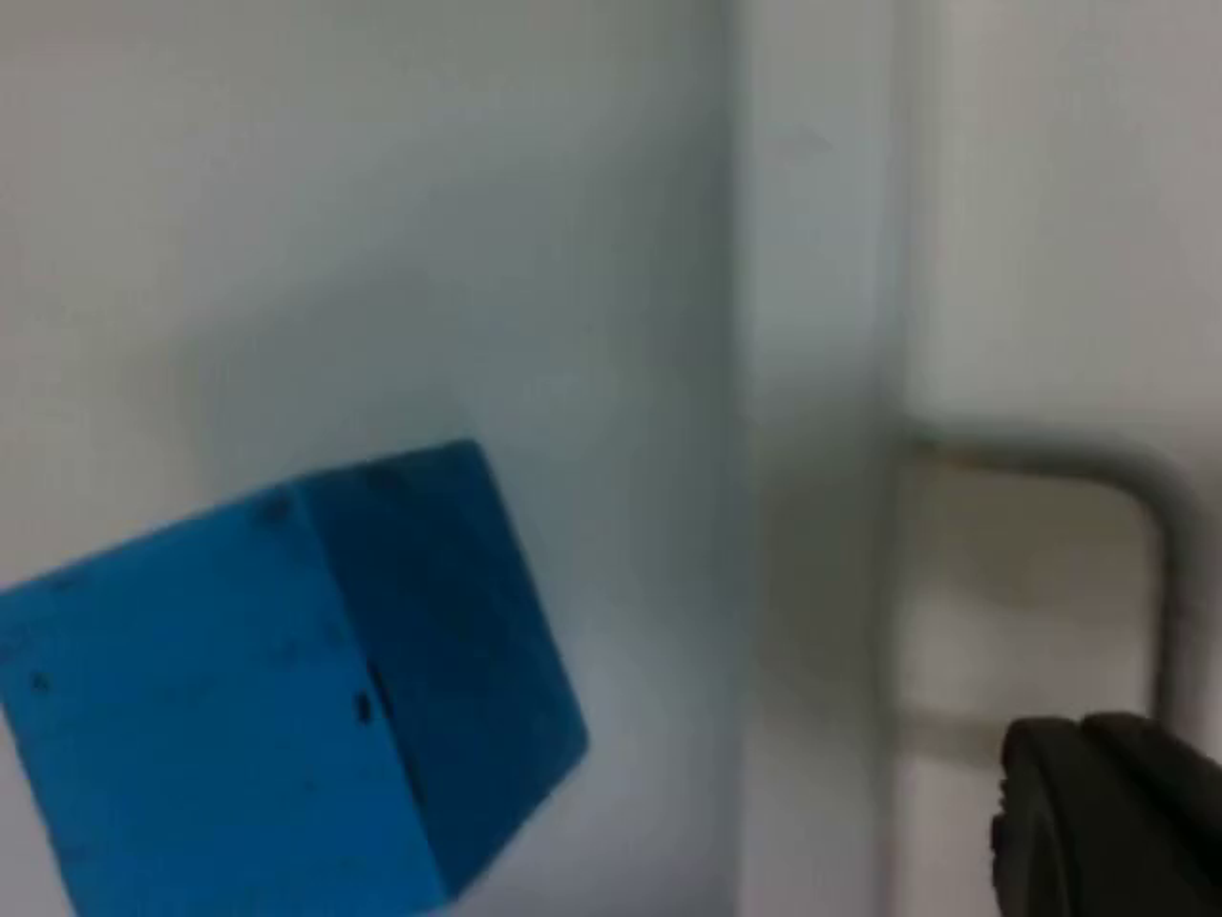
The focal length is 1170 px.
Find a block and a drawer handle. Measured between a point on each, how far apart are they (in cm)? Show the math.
Block: pixel (268, 705), depth ≈ 13.3 cm
Drawer handle: pixel (1173, 554), depth ≈ 14.4 cm
Gap across the image ≈ 10.8 cm
Depth gap = 14.4 − 13.3 = 1.1 cm
Straight-line distance = √(gap across the image² + depth gap²) = √(10.8² + 1.1²) = 10.9 cm
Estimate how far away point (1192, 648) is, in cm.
14.4
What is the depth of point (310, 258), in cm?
19.2
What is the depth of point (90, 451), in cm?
21.7
